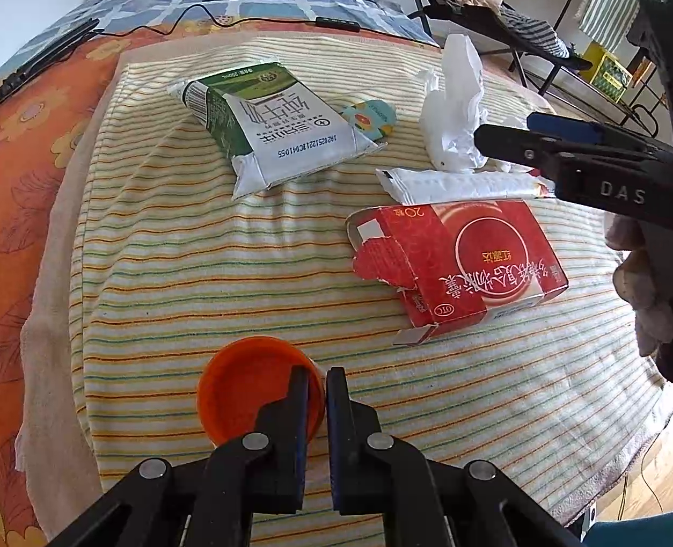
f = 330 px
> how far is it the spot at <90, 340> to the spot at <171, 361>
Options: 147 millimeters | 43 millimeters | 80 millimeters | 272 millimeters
43 millimeters
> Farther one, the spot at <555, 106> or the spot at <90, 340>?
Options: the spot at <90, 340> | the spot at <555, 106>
the spot at <555, 106>
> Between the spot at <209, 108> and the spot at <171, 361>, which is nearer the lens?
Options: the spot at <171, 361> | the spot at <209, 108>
the spot at <171, 361>
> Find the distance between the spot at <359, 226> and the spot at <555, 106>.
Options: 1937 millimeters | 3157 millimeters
1937 millimeters
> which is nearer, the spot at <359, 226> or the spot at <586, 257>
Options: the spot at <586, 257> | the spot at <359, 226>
the spot at <359, 226>
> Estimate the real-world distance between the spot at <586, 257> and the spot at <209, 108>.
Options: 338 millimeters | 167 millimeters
338 millimeters
